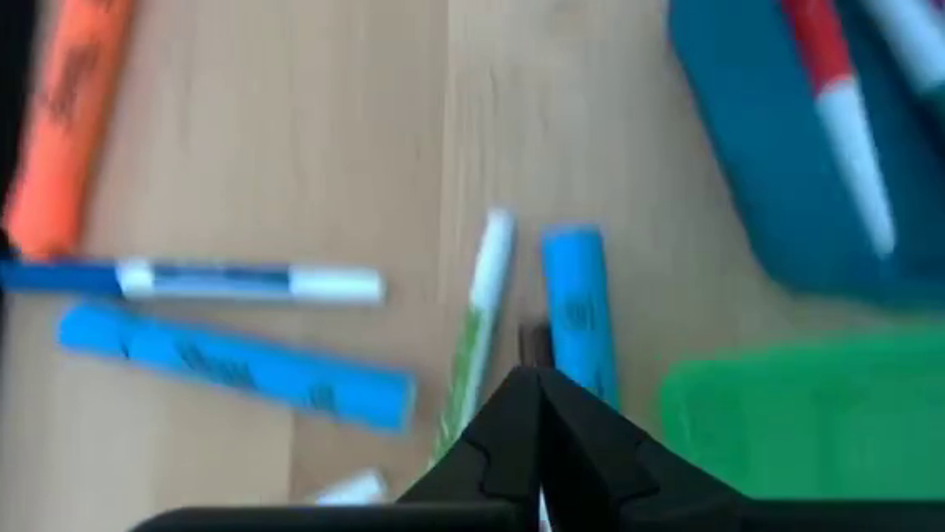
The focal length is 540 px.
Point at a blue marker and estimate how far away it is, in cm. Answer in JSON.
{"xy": [354, 392], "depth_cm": 15.3}
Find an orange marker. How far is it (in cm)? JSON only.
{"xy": [69, 102], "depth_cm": 17.7}
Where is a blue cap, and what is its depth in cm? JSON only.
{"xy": [72, 277], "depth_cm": 17.0}
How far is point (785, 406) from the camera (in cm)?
15.3
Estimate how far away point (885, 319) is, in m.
0.151
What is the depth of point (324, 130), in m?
0.175
